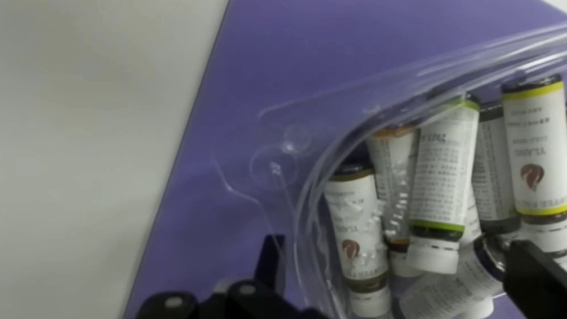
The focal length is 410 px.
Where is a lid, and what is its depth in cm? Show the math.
Position in the image: (432, 253)
Edges: (407, 252), (458, 259)
Size in pixels = √((458 − 407)² + (259 − 252)²) = 51 px
True size ≈ 2.1 cm
Depth = focal length × true size ÷ size in pixels = 410 × 2.1 ÷ 51 = 16.9 cm
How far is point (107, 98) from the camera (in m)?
0.192
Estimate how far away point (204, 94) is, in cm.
19.6
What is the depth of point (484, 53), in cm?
20.5
